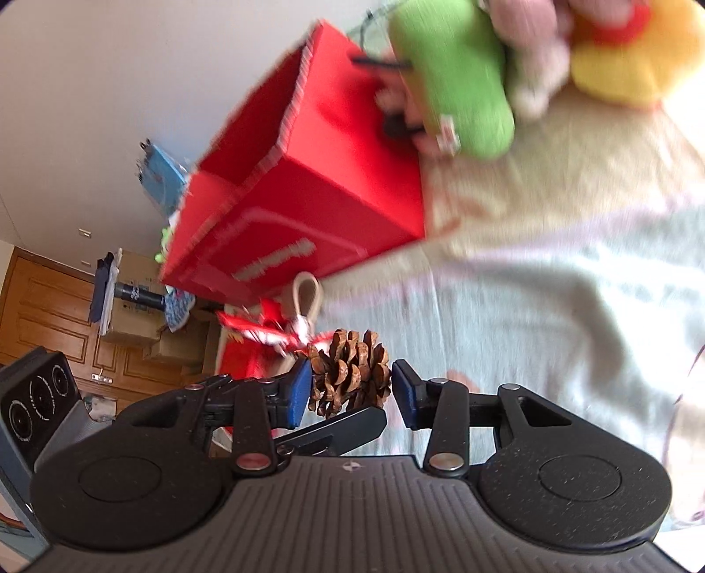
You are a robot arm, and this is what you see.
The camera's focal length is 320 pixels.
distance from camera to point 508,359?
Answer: 16.4 centimeters
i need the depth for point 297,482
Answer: 4.8 centimeters
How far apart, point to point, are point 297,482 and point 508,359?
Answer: 15.1 centimeters
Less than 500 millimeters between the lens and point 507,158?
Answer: yep
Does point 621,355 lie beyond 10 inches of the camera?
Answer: nope
